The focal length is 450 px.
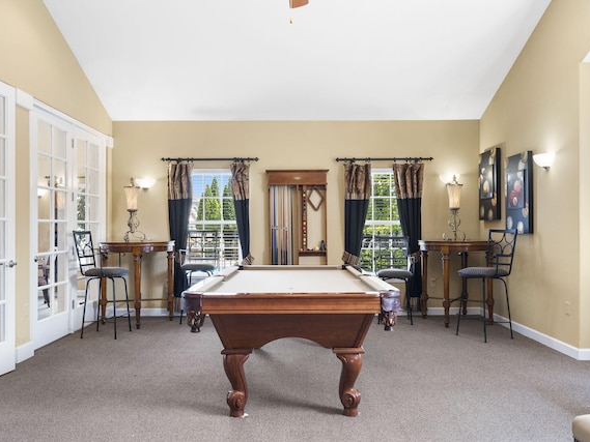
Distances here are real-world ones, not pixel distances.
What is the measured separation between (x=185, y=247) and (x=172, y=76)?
7.55ft

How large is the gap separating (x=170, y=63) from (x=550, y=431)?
5240 mm

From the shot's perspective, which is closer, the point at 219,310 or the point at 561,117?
the point at 219,310

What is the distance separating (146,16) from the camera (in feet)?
16.0

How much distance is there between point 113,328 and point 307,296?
379cm

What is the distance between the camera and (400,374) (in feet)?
12.4

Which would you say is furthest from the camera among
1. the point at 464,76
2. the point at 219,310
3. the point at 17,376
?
the point at 464,76

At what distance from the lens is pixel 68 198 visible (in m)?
5.27

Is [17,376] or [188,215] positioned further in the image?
[188,215]

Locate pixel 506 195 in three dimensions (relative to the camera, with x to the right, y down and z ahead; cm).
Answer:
(259, -32, 553)

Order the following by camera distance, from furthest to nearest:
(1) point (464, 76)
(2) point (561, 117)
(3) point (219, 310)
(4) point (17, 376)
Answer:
(1) point (464, 76) → (2) point (561, 117) → (4) point (17, 376) → (3) point (219, 310)

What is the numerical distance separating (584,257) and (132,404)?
4064 millimetres

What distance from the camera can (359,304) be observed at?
2690 mm

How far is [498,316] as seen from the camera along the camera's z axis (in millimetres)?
5855

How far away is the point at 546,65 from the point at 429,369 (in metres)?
3.39

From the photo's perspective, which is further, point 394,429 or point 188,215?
point 188,215

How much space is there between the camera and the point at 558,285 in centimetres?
452

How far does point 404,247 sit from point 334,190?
50.8 inches

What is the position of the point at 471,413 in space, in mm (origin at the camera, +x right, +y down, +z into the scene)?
(1157, 1266, 2966)

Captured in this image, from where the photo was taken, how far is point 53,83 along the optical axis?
482 cm

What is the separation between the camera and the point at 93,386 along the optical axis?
3.51 metres

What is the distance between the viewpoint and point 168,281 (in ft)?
20.1

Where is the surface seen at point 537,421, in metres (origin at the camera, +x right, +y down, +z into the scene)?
(1.53, 1.26, 2.84)
